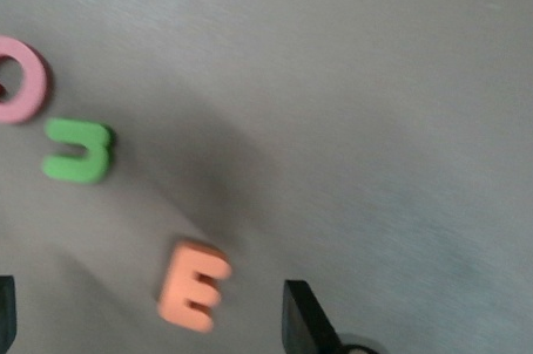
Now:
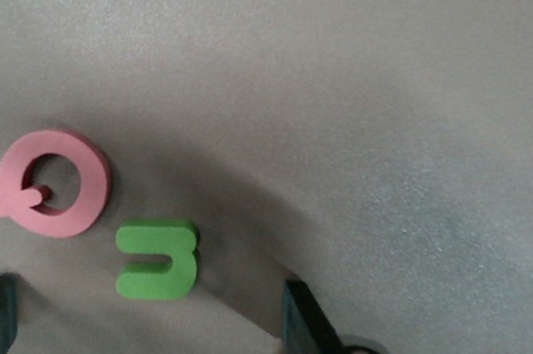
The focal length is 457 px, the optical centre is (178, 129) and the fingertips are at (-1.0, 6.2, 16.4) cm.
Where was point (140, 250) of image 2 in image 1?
[63, 139]
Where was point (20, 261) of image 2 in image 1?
out of view
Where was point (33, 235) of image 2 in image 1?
out of view
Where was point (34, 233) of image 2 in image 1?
out of view
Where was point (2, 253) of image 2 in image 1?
out of view
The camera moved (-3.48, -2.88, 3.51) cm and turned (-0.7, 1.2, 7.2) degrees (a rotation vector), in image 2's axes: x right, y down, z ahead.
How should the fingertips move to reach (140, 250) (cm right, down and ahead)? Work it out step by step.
Match in image 1: (63, 139)
Lens distortion: small
Corrected for the turn = (63, 139) rotated by (0.7, -1.2, -7.2) degrees = (55, 148)
Disparity in y = 148 - 250 = -102 px
Pixels from centre = 148 - 129 = 19 px
Depth = (focal length * move down - pixels from centre * move ahead) / disparity = (457 * (-2.88) - 19 * 3.51) / (-102) = (-1316.16 - 66.69) / (-102) = -1382.85 / (-102) = 13.6 cm
Right of the camera = (x - centre x) * depth / focal length = (140 - 178) * 13.6 / 457 = -1.1 cm
Down from the camera = (y - centre y) * depth / focal length = (250 - 129) * 13.6 / 457 = 3.6 cm
From the fingertips = (right, down, depth) - fingertips = (-1.1, 3.6, 13.6) - (-1.0, 6.2, 16.4) = (-0.1, -2.6, -2.8) cm
Between the fingers? no
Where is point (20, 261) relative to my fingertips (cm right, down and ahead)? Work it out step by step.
Match in image 1: out of view, so can't triangulate
Depth: about 14.6 cm
Right of the camera = (x - centre x) * depth / focal length = (20 - 178) * 14.6 / 457 = -5.0 cm
Down from the camera = (y - centre y) * depth / focal length = (261 - 129) * 14.6 / 457 = 4.2 cm
From the fingertips = (right, down, depth) - fingertips = (-5.0, 4.2, 14.6) - (-1.0, 6.2, 16.4) = (-4.0, -2.0, -1.8) cm
Between the fingers? no
